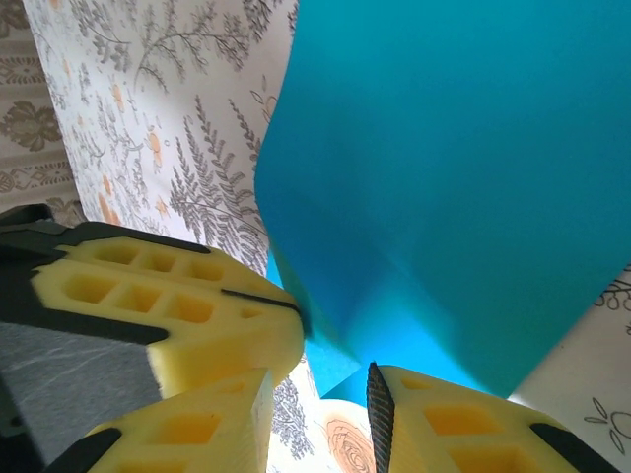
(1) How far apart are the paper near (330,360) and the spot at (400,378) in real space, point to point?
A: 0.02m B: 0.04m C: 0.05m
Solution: C
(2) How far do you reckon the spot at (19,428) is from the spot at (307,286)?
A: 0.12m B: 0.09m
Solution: B
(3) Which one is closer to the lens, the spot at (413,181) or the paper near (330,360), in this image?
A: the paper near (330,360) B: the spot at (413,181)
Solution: B
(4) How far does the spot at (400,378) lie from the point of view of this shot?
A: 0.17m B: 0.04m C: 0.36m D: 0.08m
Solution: D
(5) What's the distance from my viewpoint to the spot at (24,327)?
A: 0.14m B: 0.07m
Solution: B
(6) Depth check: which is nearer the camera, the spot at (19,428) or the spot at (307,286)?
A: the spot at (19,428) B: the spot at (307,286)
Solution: A
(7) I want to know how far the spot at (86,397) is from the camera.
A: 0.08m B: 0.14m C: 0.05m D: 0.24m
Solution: A
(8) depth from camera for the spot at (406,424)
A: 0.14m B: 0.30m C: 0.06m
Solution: C
